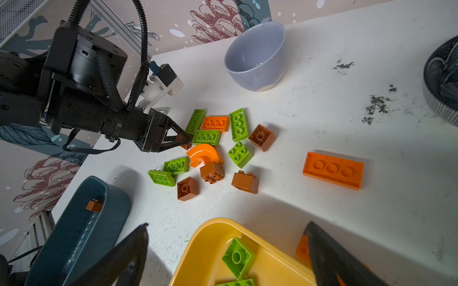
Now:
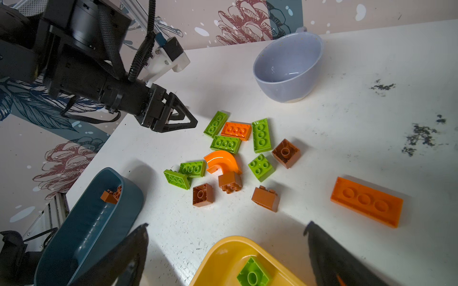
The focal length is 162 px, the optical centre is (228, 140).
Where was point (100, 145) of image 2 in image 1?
[84, 157]
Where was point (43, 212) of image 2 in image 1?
[28, 233]
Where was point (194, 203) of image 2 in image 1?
[178, 198]
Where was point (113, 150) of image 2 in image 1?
[98, 160]
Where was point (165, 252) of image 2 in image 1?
[155, 250]
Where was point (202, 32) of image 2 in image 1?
[177, 33]
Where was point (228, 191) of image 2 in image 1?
[211, 182]
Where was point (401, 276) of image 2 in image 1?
[366, 231]
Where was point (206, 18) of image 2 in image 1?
[179, 19]
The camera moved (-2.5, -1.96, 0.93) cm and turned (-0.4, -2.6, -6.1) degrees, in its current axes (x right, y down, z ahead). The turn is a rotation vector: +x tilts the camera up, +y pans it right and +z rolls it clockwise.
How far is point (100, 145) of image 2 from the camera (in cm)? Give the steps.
Match in image 1: (84, 157)
Lens distortion: small
Without the rotation = (84, 157) rotated by (0.4, 2.6, 6.1) degrees = (96, 141)
Parallax in x = 96 − 100 = -4 px, too small to triangulate
Estimated depth ≈ 69.3 cm
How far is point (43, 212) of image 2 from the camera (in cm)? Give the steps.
Match in image 1: (28, 233)
Lens distortion: small, but non-square pixels can throw off triangulation
Estimated depth ≈ 60.5 cm
